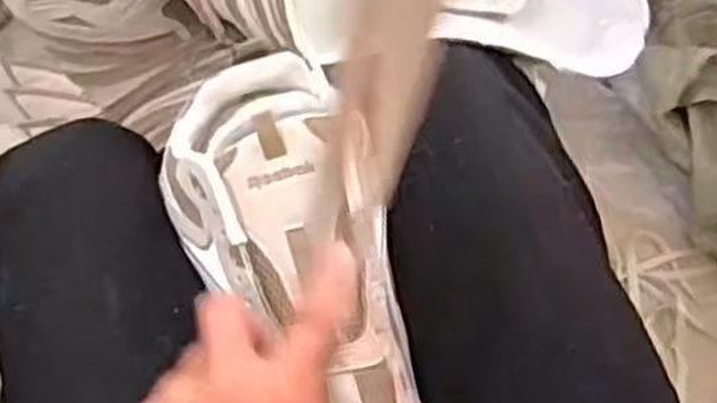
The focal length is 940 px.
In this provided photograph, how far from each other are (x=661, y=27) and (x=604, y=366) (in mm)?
533

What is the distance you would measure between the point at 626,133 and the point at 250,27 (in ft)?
1.508

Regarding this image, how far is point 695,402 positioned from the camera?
843 millimetres

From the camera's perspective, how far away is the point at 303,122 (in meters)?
0.469

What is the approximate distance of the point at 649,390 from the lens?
1.604 feet

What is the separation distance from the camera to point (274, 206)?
17.92 inches

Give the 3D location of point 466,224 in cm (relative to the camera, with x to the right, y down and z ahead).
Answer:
(5.5, 1.2, 49.3)

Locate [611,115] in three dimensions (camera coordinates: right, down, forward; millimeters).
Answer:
(228, -78, 877)

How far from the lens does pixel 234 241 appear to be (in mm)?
452

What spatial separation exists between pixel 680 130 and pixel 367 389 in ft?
1.779

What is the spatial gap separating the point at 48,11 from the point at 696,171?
57.9 cm

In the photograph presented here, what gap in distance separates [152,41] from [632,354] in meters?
0.348

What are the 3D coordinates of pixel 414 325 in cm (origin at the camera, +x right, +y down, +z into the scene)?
(2.9, 6.5, 49.5)

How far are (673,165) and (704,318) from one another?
140mm

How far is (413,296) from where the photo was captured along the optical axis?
49.6cm

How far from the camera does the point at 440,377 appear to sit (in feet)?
1.597

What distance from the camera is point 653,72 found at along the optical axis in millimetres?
878

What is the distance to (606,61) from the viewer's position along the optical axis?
58.0cm
